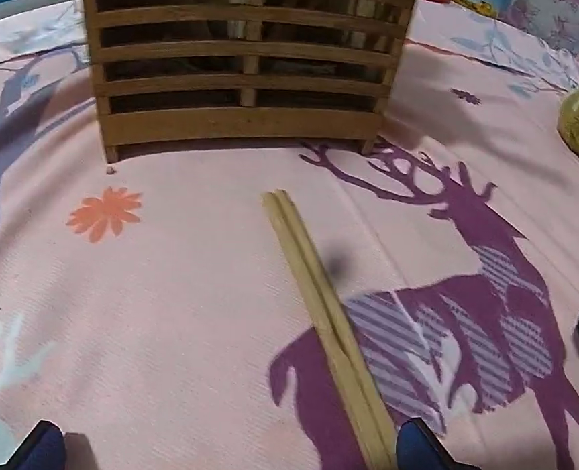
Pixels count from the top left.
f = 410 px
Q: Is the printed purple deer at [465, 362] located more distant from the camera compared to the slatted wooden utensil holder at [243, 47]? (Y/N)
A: N
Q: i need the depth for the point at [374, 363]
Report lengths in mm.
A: Looks like 131mm.
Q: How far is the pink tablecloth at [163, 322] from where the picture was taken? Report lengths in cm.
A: About 12.8cm from the camera.
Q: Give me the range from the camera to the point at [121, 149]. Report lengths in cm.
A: Around 18.8cm.
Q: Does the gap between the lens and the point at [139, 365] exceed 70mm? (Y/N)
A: Y
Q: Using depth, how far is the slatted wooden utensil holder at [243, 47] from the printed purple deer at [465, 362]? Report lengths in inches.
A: Around 6.1in, point to point.
